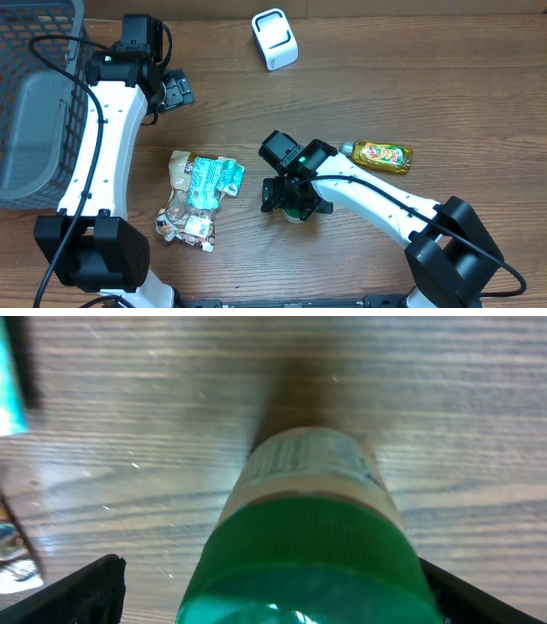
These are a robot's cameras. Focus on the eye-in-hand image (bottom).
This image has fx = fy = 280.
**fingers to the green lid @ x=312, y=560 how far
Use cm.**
My estimate: 4.1 centimeters.

